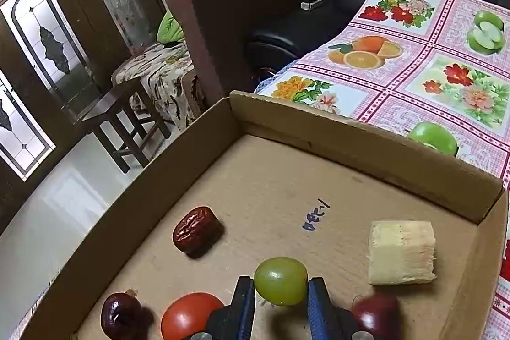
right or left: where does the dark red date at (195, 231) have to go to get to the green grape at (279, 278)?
Right
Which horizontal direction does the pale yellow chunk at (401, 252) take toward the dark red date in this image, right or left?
Left
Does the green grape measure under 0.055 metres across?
Yes
